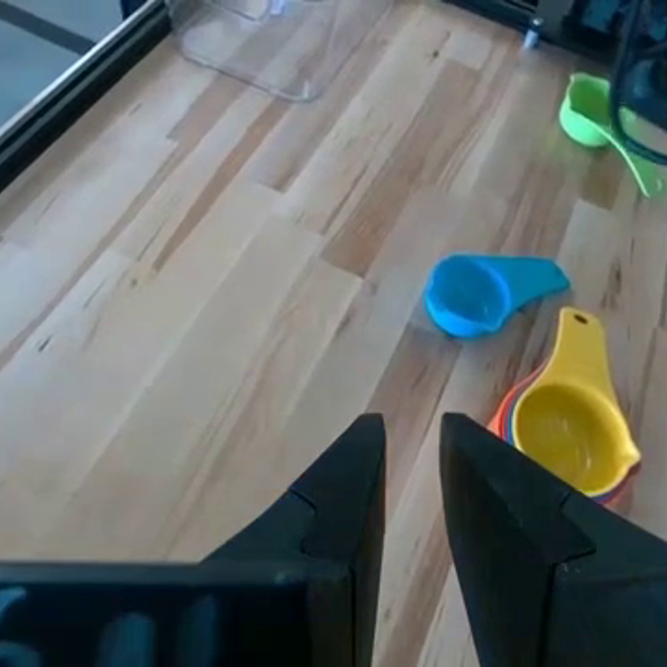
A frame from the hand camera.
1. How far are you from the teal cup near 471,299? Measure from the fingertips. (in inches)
13.3 inches
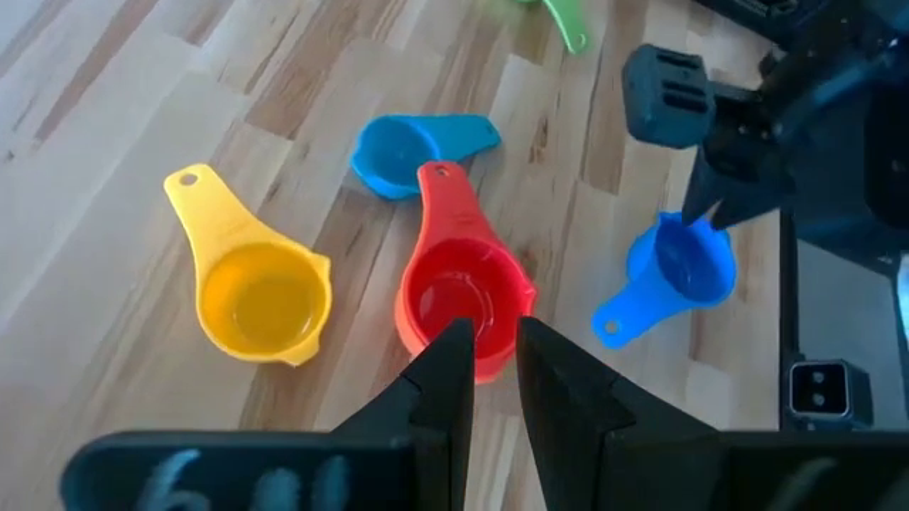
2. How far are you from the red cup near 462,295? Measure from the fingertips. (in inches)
8.4 inches
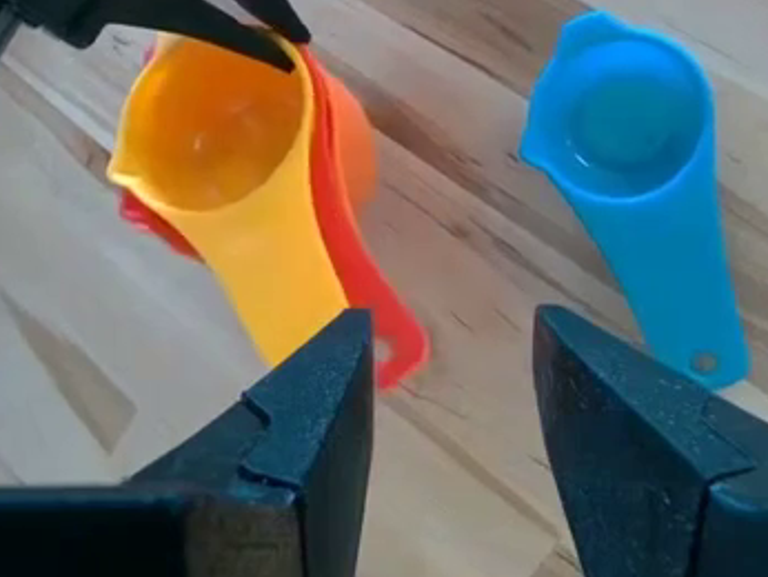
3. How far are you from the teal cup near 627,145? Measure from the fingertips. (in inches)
6.7 inches
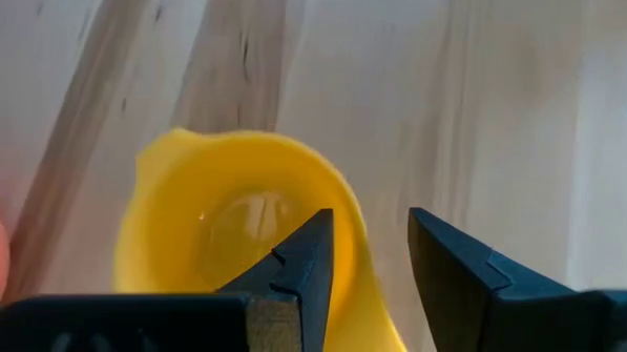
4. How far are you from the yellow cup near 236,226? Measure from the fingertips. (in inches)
2.2 inches
